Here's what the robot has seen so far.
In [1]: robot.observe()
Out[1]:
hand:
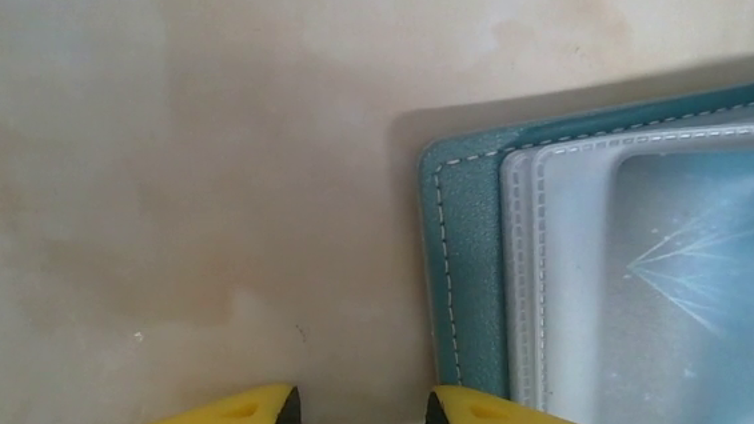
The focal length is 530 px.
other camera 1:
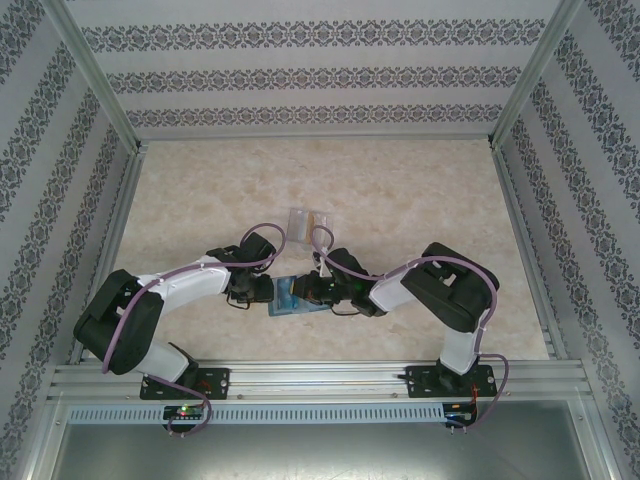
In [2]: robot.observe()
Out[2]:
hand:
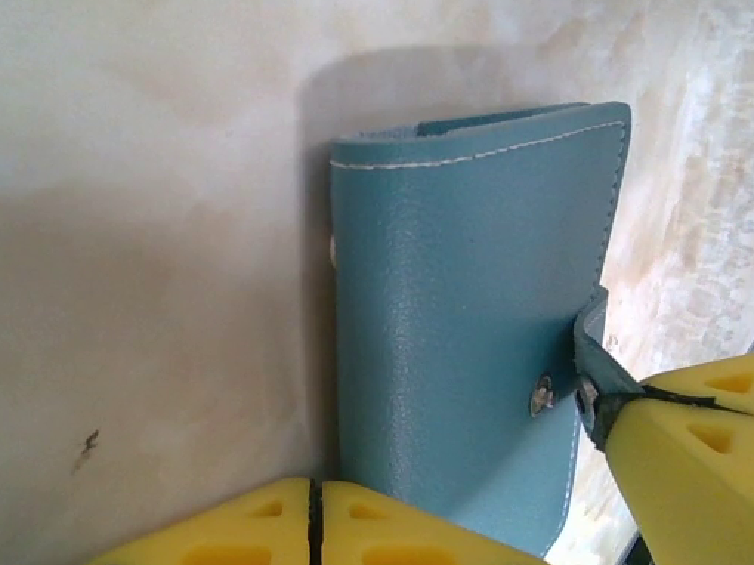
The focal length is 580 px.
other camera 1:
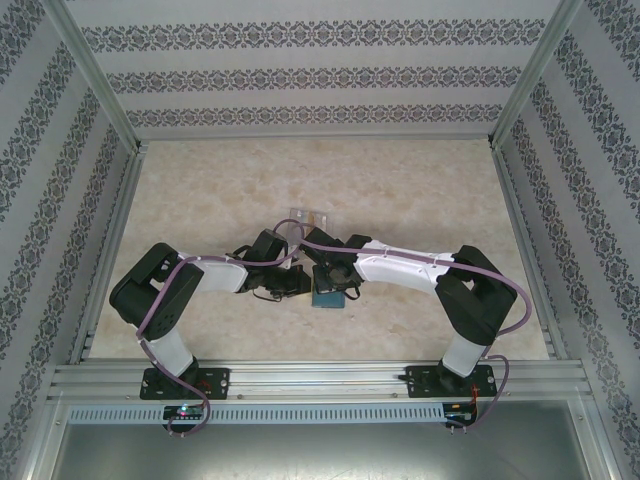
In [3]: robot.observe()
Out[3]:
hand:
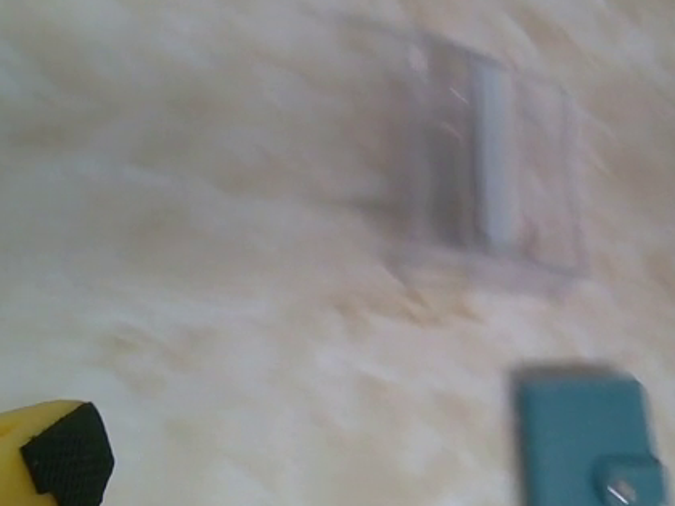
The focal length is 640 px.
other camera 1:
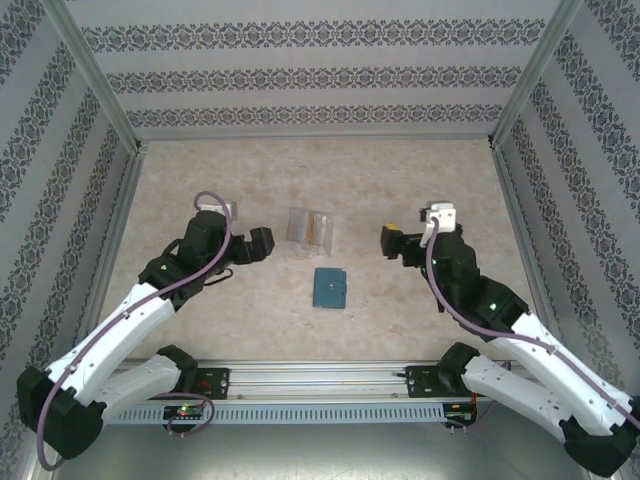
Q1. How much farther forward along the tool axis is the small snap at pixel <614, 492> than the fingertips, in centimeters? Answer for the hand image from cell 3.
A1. 14.4 centimetres

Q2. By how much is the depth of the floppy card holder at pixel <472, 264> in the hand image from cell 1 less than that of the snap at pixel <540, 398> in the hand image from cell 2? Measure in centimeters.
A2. 3.2 centimetres

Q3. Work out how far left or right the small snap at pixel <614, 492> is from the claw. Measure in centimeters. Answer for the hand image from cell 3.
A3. right: 9.7 centimetres

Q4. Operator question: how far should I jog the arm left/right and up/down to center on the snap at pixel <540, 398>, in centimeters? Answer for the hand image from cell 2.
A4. right: 4.5 centimetres, then up: 0.1 centimetres

